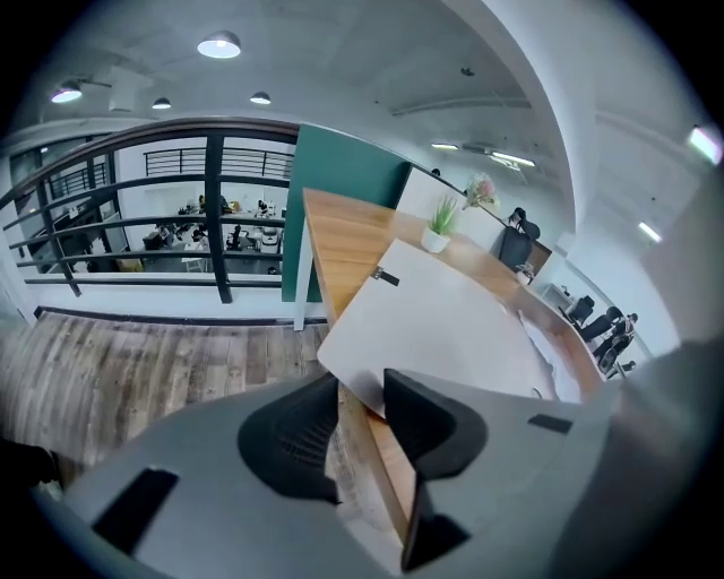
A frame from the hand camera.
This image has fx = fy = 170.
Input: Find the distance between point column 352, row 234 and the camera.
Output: ~31.8 cm
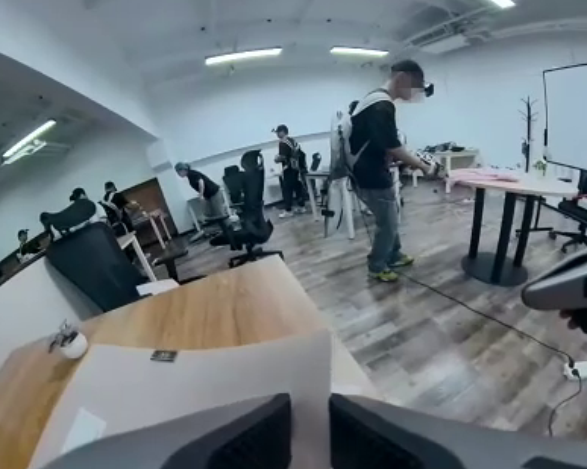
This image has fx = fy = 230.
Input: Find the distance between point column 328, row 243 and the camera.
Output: ~267.5 cm
